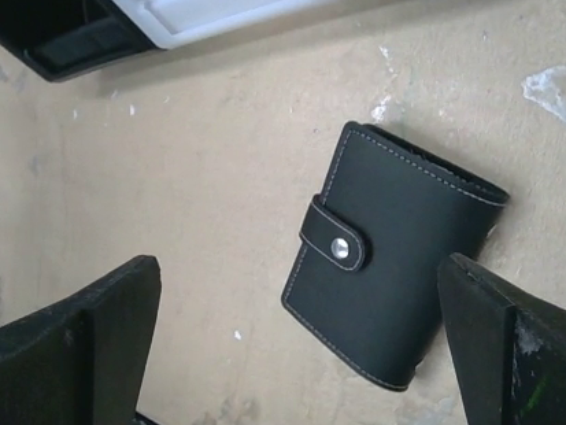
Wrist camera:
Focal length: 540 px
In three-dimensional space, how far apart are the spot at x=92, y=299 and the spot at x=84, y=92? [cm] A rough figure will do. 33 cm.
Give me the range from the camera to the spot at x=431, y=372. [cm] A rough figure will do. 25 cm.
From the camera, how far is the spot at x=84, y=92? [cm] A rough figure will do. 40 cm.
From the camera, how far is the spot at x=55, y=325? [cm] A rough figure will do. 9 cm.
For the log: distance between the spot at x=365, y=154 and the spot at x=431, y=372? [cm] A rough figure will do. 11 cm.
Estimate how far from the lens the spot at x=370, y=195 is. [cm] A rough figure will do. 23 cm.
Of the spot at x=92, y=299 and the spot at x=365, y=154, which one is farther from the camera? The spot at x=365, y=154.
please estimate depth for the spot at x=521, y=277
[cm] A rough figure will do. 22 cm.
